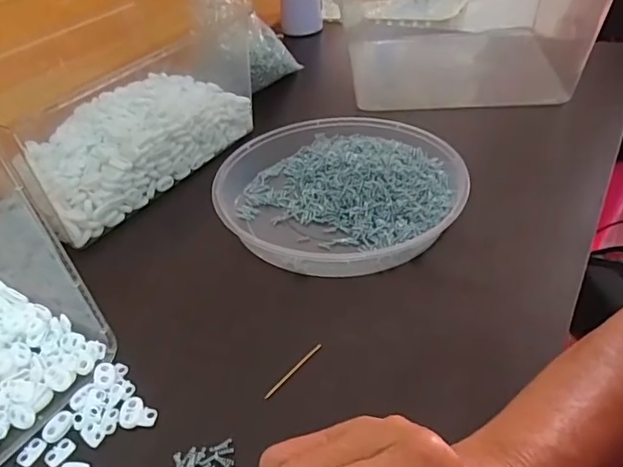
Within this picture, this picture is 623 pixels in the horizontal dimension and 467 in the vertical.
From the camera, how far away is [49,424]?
0.35m

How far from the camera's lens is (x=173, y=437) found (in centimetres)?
34.2

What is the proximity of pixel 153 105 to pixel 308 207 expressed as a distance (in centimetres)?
21.0

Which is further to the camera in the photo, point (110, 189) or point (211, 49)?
point (211, 49)

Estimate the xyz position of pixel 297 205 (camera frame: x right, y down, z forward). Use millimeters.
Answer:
(-14, -28, 524)

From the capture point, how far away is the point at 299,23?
940 millimetres

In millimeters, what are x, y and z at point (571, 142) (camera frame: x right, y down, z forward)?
(319, -112, 663)

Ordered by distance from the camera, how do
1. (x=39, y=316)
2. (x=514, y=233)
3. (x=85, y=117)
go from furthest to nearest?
(x=85, y=117) > (x=514, y=233) > (x=39, y=316)

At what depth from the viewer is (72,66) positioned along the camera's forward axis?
0.64 meters

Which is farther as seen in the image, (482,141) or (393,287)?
(482,141)

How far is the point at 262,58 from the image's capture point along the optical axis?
70.7 cm

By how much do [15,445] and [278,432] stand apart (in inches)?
6.91

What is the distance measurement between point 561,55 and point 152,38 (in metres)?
0.63

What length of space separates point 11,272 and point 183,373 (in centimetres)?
17.7

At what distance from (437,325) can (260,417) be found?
0.517ft

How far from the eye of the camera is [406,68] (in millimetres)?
769

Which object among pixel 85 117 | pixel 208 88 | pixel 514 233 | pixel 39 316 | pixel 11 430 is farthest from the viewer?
pixel 208 88

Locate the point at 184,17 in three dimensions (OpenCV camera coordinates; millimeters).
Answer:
(-178, -301, 725)

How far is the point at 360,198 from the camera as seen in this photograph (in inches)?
19.74

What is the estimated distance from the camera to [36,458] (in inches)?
13.19

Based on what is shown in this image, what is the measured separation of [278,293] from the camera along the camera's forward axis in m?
0.44

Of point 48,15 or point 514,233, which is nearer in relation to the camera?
point 514,233

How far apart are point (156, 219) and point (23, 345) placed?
0.20m
